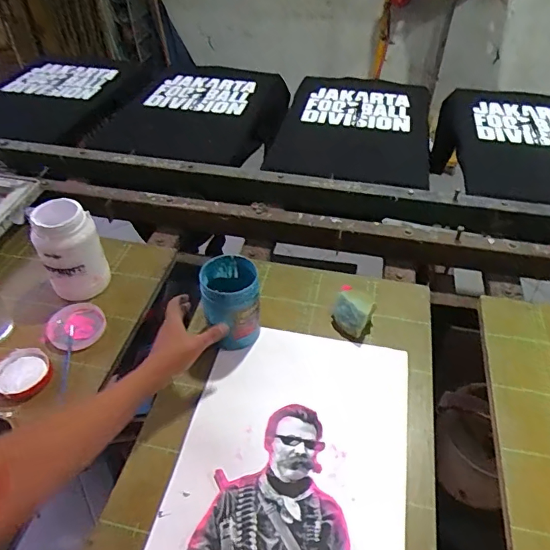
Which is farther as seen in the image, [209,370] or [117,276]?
[117,276]

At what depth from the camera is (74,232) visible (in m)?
0.736

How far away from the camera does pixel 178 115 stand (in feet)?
4.455

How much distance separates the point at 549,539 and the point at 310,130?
1068mm

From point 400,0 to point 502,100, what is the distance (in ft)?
3.971

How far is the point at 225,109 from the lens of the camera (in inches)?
54.38

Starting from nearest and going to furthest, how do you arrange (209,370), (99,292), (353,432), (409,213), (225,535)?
(225,535) < (353,432) < (209,370) < (99,292) < (409,213)

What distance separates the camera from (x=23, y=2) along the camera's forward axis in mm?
2177

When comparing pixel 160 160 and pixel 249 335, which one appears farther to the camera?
pixel 160 160

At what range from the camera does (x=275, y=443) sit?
0.629 meters

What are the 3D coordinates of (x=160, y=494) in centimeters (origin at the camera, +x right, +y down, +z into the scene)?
(-14.3, 27.5, 58.3)

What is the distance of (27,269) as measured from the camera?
854 mm

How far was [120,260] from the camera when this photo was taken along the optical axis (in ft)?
2.900

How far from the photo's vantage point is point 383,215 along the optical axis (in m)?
1.021

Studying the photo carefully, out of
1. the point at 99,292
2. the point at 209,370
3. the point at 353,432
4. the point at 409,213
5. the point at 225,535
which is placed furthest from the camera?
the point at 409,213

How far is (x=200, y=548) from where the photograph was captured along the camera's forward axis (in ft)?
1.766

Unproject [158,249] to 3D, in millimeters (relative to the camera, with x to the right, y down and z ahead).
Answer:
(-229, -49, 911)

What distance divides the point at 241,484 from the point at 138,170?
757 mm

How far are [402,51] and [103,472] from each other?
2641mm

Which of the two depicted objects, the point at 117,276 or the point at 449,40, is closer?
the point at 117,276

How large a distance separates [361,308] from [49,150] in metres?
0.856

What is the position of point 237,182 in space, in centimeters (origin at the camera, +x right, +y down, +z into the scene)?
(-8.4, -21.0, 105.2)

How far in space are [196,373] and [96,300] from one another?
0.243 metres
